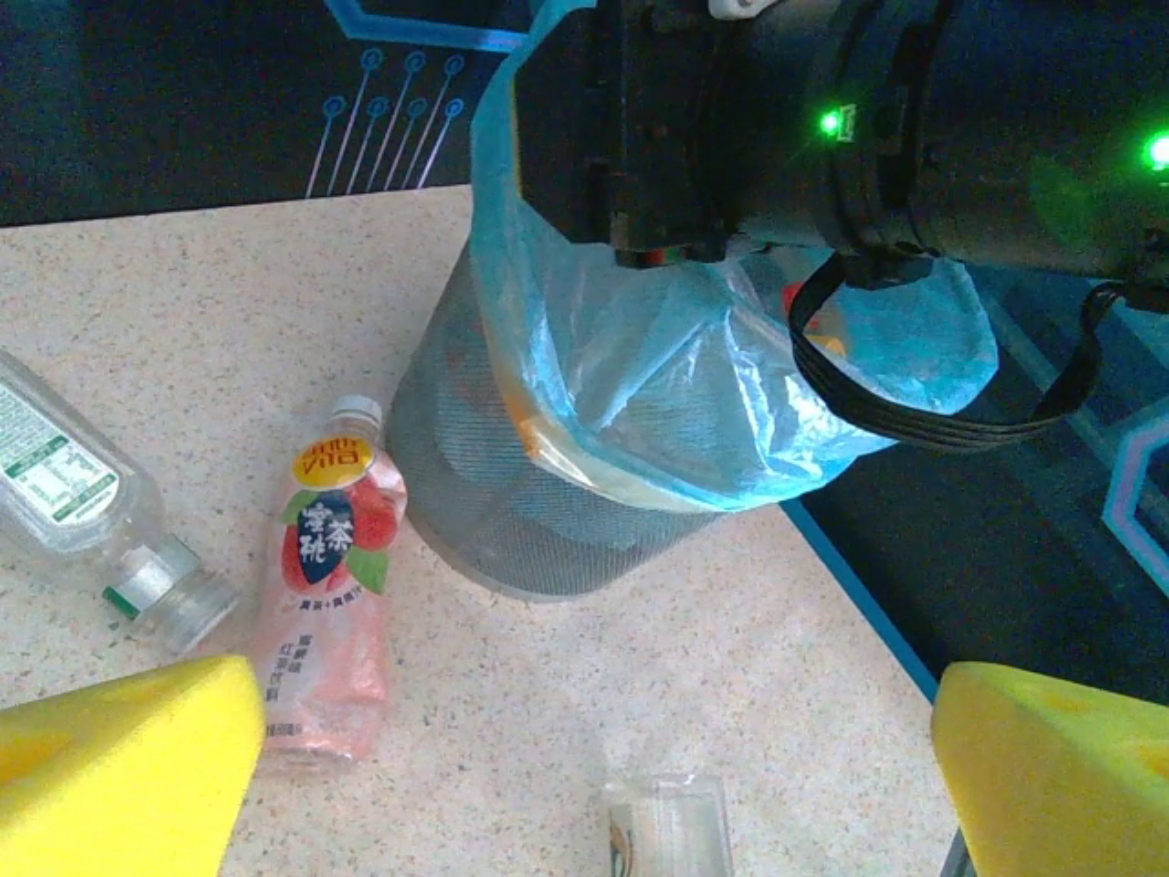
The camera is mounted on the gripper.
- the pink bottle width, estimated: 2.3 in.
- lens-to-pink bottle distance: 13.0 in.
